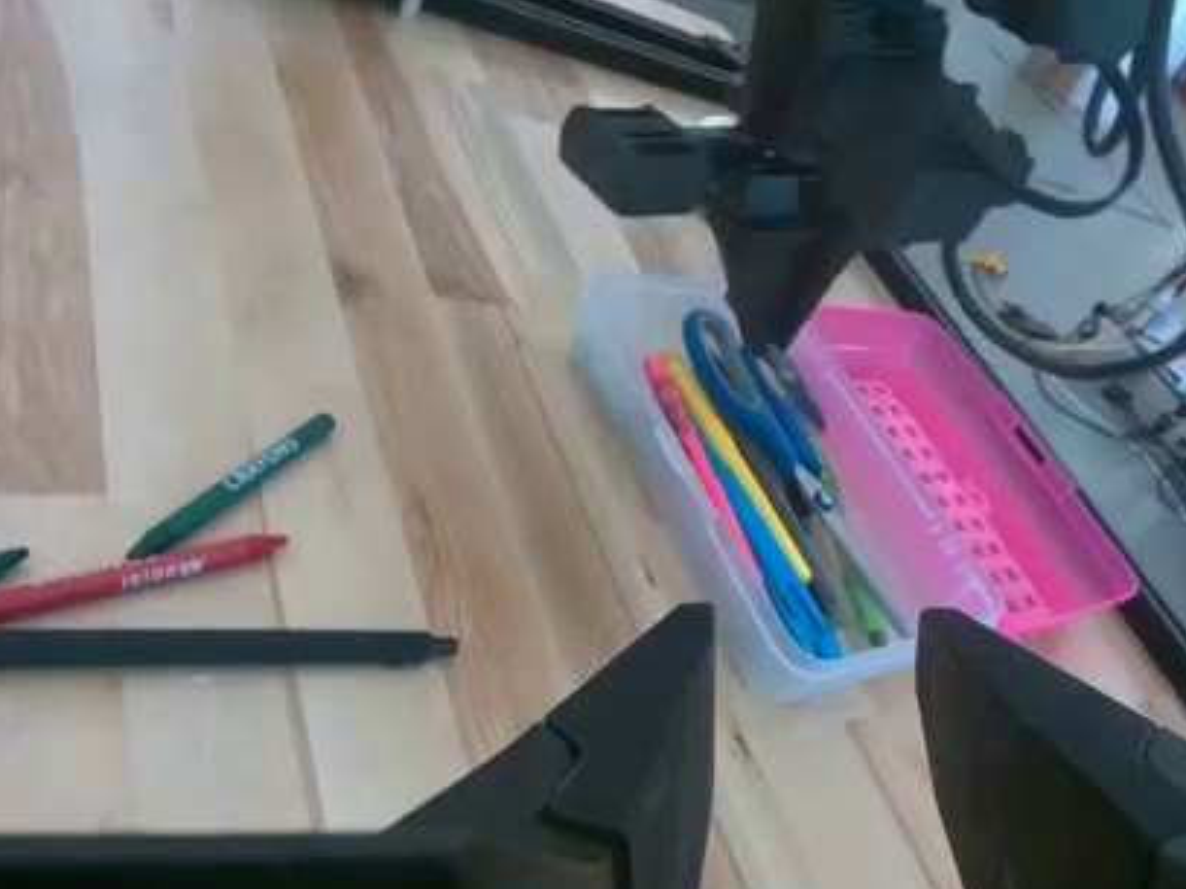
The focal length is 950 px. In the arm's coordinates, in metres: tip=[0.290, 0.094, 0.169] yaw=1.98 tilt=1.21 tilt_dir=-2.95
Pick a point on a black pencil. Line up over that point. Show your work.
Black pencil: at (24, 648)
Spot straight below the gripper: below the picture
Error right in the picture ≈ -0.111 m
Error up in the picture ≈ 0.075 m
Picture right, in the arm's axes = (cos(yaw), sin(yaw)) = (cos(1.98), sin(1.98)) = (-0.398, 0.917)
Picture up, in the arm's axes = (-sin(yaw), cos(yaw)) = (-0.917, -0.398)
Move = error right × picture right + error up × picture up = -0.111 × (-0.398, 0.917) + 0.075 × (-0.917, -0.398) = (-0.025, -0.132) m
Goal = tip + move = (0.290, 0.094) + (-0.025, -0.132) = (0.265, -0.038) m
Length of the move = √((-0.025)² + (-0.132)²) = 0.134 m
Lined up before moving (within 0.02 m)? 0.134 ≥ 0.02, so no
